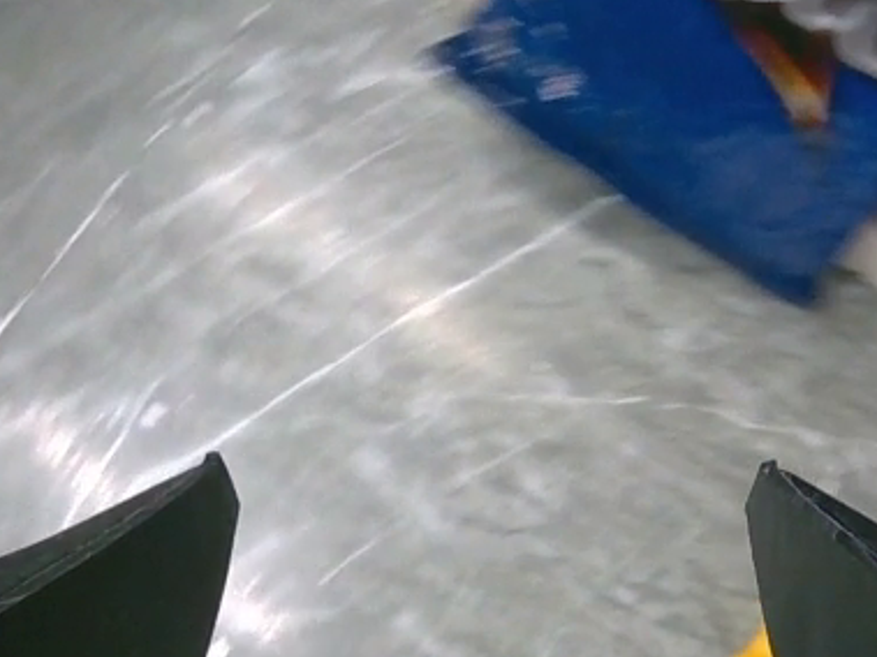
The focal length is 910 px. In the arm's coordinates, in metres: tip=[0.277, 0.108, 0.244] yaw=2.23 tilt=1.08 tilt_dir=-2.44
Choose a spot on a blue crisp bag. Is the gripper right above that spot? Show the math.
Blue crisp bag: pixel (737, 28)
Where the gripper would land: (550, 533)
Gap right in the image ~ 0.074 m
Gap up in the image ~ 0.187 m
Image right, in the arm's axes = (cos(yaw), sin(yaw)) = (cos(2.23), sin(2.23)) = (-0.612, 0.790)
Image up, in the arm's axes = (-sin(yaw), cos(yaw)) = (-0.790, -0.612)
Move = gap right * image right + gap up * image up = 0.074 * (-0.612, 0.790) + 0.187 * (-0.790, -0.612) = (-0.193, -0.056) m
New position = tip + move = (0.277, 0.108) + (-0.193, -0.056) = (0.084, 0.052) m
Length of the move = sqrt((-0.193)**2 + (-0.056)**2) = 0.201 m
Lined up (within 0.02 m)? 0.201 >= 0.02, so no
